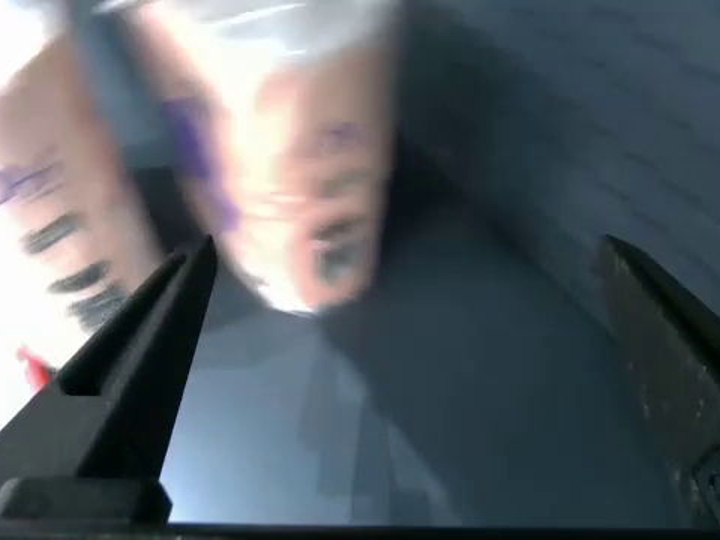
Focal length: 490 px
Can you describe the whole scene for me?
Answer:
Two blurry, pinkish-tan items with dark markings and purple patches, possibly packages, are at the upper left, near a dark bluish-grey surface. Black gripper fingers come in from the left and right edges. A textured dark wall or panel fills the upper right, and a small bit of red shows at the far left.
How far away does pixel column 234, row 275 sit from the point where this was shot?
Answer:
31.5cm.
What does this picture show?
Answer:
It shows a close view between two black gripper fingers of blurry pinkish-tan items with dark markings beside a dark bluish-grey surface.
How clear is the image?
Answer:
It is quite blurry, with overexposed bright areas on the left and darker shadows on the right.
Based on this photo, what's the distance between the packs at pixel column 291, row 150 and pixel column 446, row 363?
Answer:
16.4cm.
